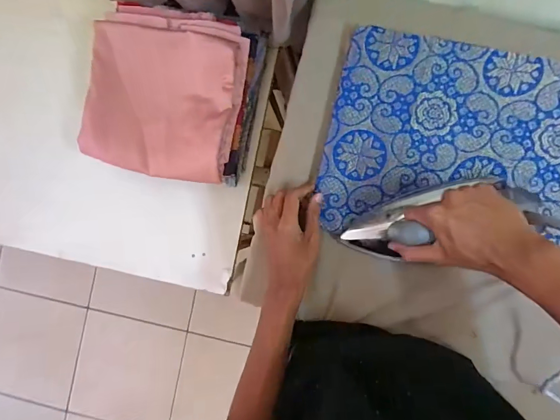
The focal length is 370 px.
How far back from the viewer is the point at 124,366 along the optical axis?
143.9cm

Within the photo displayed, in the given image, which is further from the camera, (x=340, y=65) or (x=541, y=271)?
(x=340, y=65)

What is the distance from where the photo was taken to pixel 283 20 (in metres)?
0.513

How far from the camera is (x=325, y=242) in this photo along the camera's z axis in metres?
0.514

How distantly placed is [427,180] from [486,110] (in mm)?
121

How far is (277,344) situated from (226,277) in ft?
0.810

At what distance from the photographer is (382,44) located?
0.493 meters

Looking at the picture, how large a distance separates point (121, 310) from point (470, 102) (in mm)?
1397

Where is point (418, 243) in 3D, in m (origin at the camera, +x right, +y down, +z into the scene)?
(0.154, 0.037, 0.411)

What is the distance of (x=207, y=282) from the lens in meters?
0.662

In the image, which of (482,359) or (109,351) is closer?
(482,359)

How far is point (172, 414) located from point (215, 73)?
1.293 m

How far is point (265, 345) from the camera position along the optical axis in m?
0.436

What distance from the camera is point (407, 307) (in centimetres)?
51.2

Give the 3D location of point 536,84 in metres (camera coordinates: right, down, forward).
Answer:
(0.334, -0.163, 0.480)

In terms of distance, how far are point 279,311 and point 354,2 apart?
1.409 ft

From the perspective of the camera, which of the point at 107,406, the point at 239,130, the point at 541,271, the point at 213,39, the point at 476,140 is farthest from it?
the point at 107,406

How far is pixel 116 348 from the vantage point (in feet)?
4.699

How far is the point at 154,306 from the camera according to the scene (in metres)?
1.440

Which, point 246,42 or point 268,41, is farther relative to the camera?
point 268,41

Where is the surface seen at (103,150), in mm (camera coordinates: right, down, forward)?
(-296, -99, 617)

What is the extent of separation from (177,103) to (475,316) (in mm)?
547

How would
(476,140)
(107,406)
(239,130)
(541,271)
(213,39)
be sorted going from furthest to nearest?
(107,406) > (239,130) > (213,39) > (476,140) > (541,271)
